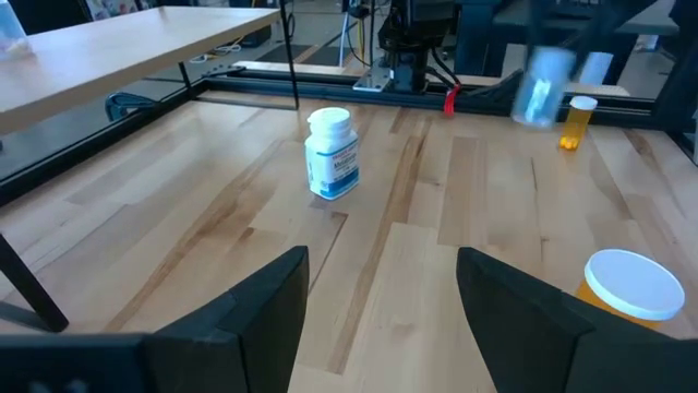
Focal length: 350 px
If the white cap seen at [630, 282] were in the middle of the frame, which direction, left or right, would the camera turn to put the small white bottle seen at [333, 140] there instead? Left.
If one sentence says the white cap seen at [630, 282] is not left of centre and another says the white cap seen at [630, 282] is not right of centre, which sentence is correct, the first or the second? The first.
With scissors working up from the picture's bottom, which of the white cap seen at [630, 282] or the small white bottle seen at [333, 140] do they reach first? The white cap.
Reading the image line by line, starting at the top like a page of text, which of the small white bottle seen at [333, 140] or the white cap seen at [630, 282] comes later? The white cap.
